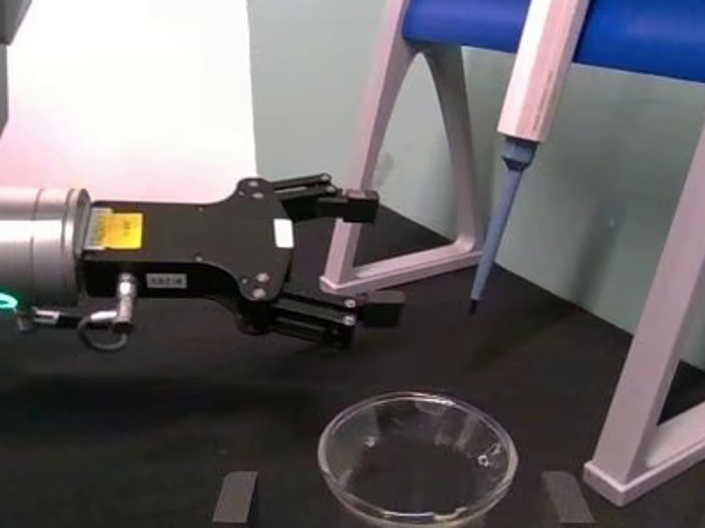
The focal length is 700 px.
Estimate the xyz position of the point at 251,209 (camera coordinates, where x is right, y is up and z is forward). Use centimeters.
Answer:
(-5.0, 2.7, 34.6)

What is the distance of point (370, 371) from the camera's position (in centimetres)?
46.0

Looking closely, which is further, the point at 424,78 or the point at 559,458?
the point at 424,78

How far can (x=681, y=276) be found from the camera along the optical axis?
12.48 inches

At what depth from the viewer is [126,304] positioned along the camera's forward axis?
1.006 feet

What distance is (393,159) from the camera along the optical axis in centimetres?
75.5

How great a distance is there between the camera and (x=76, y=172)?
0.99m

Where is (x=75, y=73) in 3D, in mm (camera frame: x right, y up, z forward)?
(-370, 255, 935)

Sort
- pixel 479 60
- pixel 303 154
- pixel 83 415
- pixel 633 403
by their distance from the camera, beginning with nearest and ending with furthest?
pixel 633 403 → pixel 83 415 → pixel 479 60 → pixel 303 154

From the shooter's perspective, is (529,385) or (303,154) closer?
(529,385)

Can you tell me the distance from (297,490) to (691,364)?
290 mm

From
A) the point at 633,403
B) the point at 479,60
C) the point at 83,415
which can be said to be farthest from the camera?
the point at 479,60

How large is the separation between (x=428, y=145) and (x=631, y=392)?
404 mm

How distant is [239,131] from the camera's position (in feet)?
3.48

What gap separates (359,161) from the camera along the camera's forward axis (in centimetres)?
53.4

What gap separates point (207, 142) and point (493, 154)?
0.56 meters

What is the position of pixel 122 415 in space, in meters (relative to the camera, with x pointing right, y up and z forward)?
(-0.137, -0.091, 0.416)

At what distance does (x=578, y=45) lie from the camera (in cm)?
37.4

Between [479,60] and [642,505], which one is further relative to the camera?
[479,60]

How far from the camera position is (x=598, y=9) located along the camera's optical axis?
1.194 feet

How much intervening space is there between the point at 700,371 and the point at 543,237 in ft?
0.55

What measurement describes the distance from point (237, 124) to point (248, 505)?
3.131ft

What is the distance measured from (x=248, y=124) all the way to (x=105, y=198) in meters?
0.24
